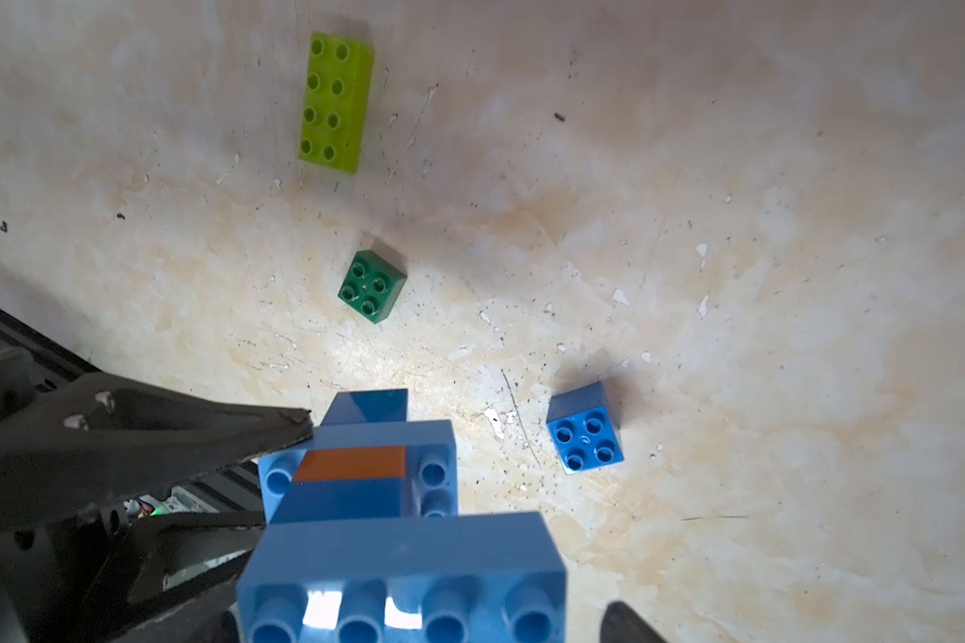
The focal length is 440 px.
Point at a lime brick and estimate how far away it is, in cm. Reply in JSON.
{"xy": [338, 74], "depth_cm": 25.0}
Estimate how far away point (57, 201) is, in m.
0.38
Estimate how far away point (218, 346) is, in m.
0.36
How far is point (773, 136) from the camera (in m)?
0.21
